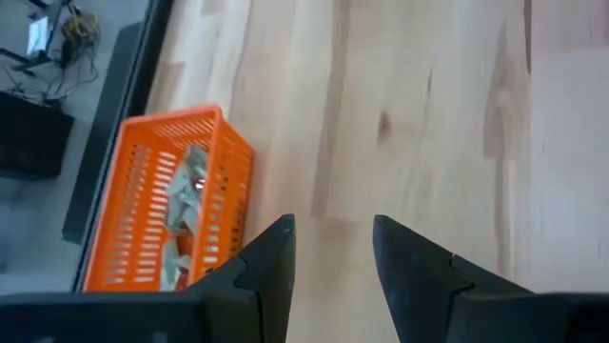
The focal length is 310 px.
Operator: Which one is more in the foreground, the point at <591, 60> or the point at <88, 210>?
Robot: The point at <591, 60>, it seems.
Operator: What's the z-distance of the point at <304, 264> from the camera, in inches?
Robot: 8.5 inches from the camera.
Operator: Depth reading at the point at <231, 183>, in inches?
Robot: Depth: 9.0 inches.
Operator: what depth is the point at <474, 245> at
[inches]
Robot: It's roughly 6.7 inches from the lens.
